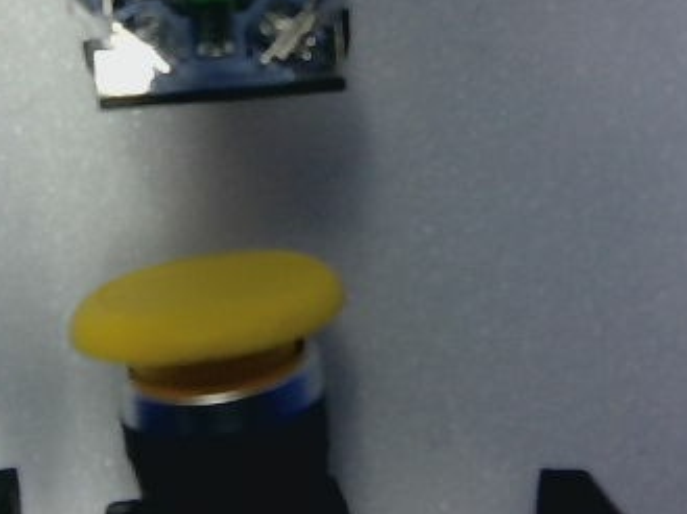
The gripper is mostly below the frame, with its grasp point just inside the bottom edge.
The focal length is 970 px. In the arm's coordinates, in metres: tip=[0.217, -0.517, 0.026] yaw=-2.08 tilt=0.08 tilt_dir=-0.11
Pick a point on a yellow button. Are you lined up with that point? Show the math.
Yellow button: pixel (197, 310)
Where the gripper would land: (289, 499)
Offset right in the image ≈ -0.013 m
Offset up in the image ≈ 0.037 m
Image right, in the arm's axes = (cos(yaw), sin(yaw)) = (cos(-2.08), sin(-2.08)) = (-0.487, -0.873)
Image up, in the arm's axes = (-sin(yaw), cos(yaw)) = (0.873, -0.487)
Move = offset right × image right + offset up × image up = -0.013 × (-0.487, -0.873) + 0.037 × (0.873, -0.487) = (0.039, -0.007) m
Target = tip + move = (0.217, -0.517) + (0.039, -0.007) = (0.256, -0.524) m
Length of the move = √(0.039² + (-0.007)²) = 0.040 m
Lined up (within 0.02 m)? 0.040 ≥ 0.02, so no
